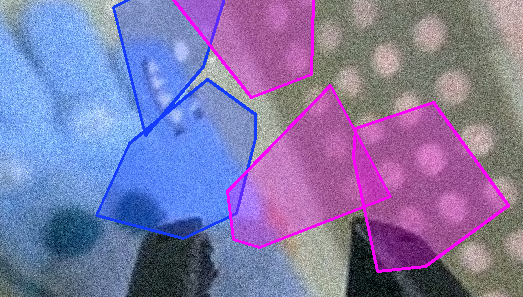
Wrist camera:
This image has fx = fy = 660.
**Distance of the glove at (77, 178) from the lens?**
About 6.3 in.

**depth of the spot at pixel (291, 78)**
About 8.6 in.

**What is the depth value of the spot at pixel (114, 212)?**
About 6.2 in.

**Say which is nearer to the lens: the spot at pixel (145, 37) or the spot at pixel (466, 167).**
The spot at pixel (466, 167).

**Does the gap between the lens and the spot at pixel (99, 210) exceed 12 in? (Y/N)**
N.

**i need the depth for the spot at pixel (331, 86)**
About 8.2 in.

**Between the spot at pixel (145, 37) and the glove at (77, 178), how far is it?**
About 2.7 in.

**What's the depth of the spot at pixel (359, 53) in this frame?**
About 7.7 in.

